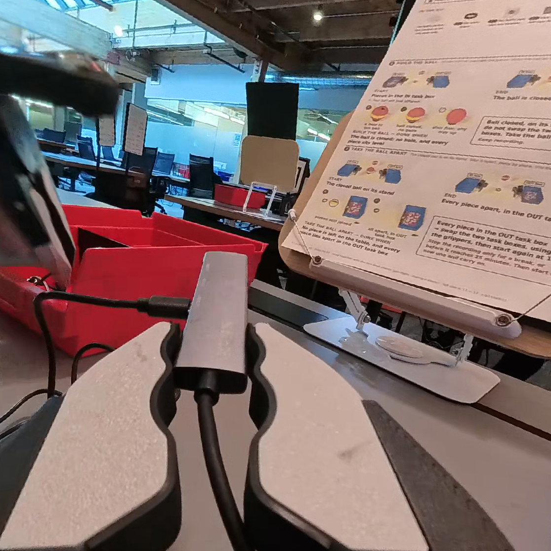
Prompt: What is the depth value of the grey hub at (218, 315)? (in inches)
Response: 5.4

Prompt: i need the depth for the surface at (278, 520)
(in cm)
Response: 6.3

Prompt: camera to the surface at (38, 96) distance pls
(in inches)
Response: 11.2

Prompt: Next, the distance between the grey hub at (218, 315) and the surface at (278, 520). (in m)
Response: 0.082

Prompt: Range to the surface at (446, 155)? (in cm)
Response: 49.9

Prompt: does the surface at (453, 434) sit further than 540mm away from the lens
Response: no

